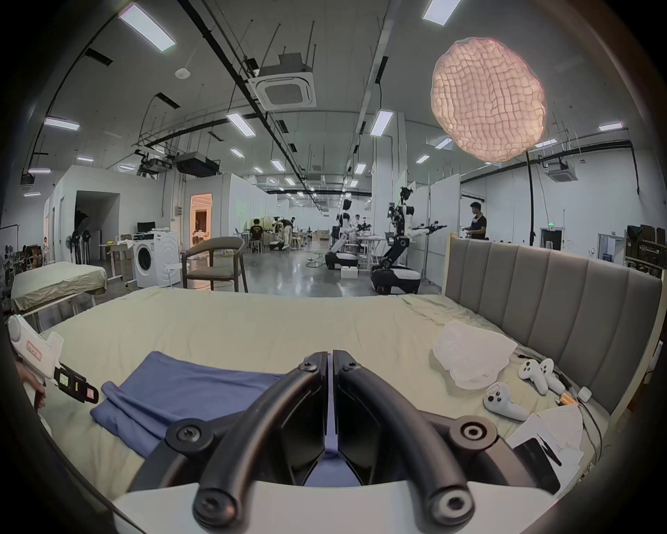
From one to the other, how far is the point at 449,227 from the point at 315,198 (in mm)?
6340

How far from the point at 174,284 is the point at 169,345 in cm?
285.6

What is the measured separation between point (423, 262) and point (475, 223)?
145.7 centimetres

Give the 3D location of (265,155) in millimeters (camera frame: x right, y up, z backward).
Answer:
(-3006, 4959, -7504)

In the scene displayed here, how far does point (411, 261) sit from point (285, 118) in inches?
255.92

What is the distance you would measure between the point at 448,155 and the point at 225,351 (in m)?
10.04

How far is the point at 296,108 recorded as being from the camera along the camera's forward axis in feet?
17.00

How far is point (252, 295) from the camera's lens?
3.352ft

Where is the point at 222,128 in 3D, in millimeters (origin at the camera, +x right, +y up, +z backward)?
(-4471, 5544, -5787)

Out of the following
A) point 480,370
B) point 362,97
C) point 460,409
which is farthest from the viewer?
point 362,97

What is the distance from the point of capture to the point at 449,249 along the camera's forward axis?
1041mm

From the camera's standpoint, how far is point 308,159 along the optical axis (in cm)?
806.2

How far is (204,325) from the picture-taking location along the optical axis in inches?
24.52

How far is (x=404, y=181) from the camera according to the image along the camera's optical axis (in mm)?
3602

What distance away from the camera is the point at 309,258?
5.71m

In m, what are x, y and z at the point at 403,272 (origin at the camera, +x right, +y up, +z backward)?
(0.952, -0.071, -2.613)

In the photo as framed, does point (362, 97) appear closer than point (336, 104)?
Yes

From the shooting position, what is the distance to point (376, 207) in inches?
236.30

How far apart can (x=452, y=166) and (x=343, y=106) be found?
6249 millimetres

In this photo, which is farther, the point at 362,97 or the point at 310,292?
the point at 362,97

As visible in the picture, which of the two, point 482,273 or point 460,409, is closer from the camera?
point 460,409

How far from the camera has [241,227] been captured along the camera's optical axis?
745.0cm

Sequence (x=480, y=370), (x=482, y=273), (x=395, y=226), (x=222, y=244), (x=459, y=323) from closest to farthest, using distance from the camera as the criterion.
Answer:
1. (x=480, y=370)
2. (x=459, y=323)
3. (x=482, y=273)
4. (x=222, y=244)
5. (x=395, y=226)
